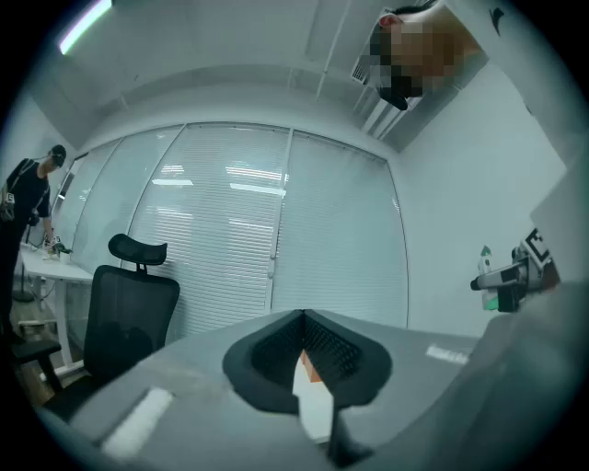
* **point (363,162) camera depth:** 42.3 in
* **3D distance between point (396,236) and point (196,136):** 71.7 in
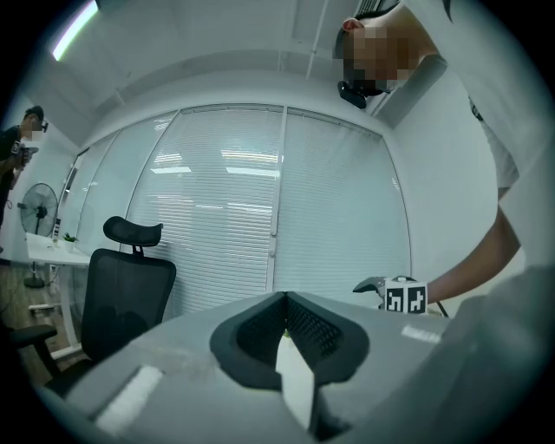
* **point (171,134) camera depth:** 29.6 in
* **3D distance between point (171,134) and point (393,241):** 73.0 in
